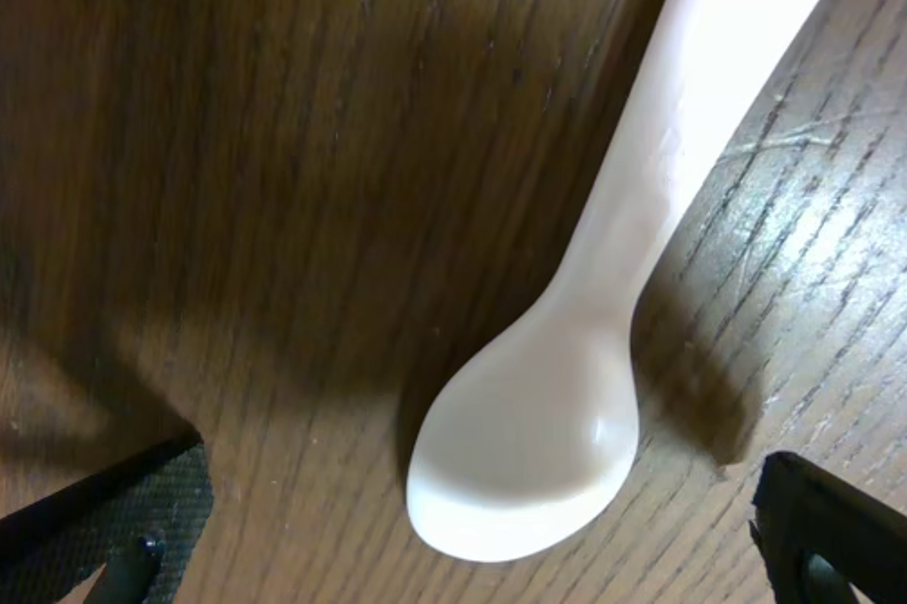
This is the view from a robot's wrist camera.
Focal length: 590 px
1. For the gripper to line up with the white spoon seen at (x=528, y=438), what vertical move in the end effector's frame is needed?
Approximately 0.5 inches up.
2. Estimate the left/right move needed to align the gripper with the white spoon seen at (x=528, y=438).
Just about 0.3 inches to the right.
